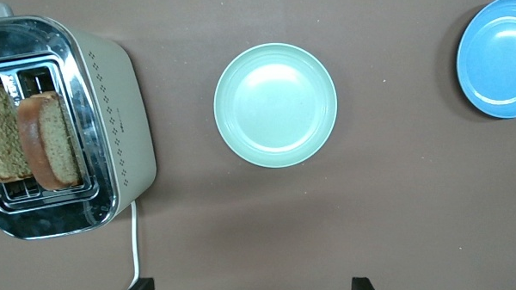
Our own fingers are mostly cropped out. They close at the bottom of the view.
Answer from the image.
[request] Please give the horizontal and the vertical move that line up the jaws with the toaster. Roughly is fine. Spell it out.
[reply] Nine inches left, then six inches up.
